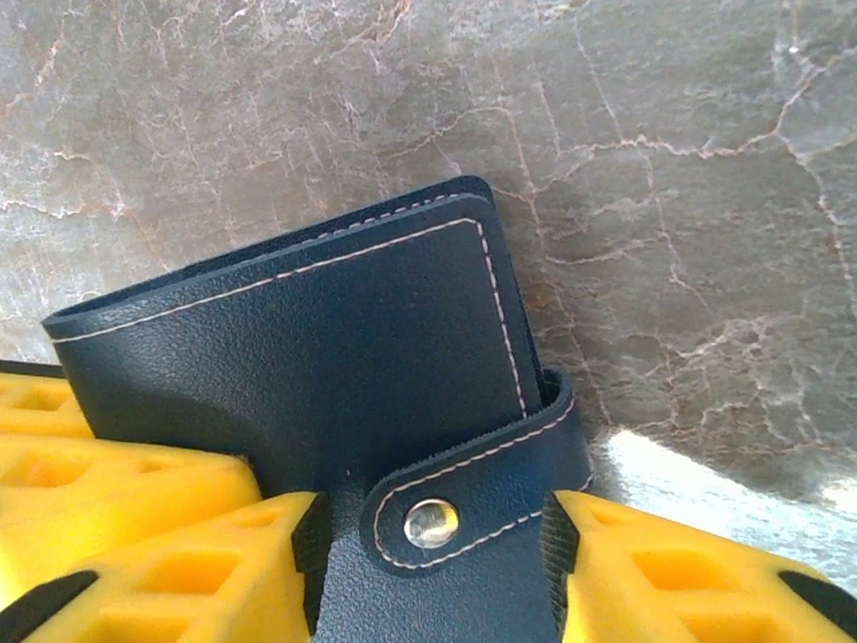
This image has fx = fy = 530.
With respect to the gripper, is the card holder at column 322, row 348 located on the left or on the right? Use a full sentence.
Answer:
To center on the card holder at column 322, row 348, the arm must translate left.
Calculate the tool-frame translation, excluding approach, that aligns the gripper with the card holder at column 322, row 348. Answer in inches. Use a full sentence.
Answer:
To line the gripper up with the card holder at column 322, row 348 in its own frame, it should move 0.7 in left and 1.2 in up.
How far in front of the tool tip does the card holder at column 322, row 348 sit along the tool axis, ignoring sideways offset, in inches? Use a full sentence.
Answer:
Ignoring sideways offset, the card holder at column 322, row 348 is ahead of the fingertips along the tool axis by 0.2 in.
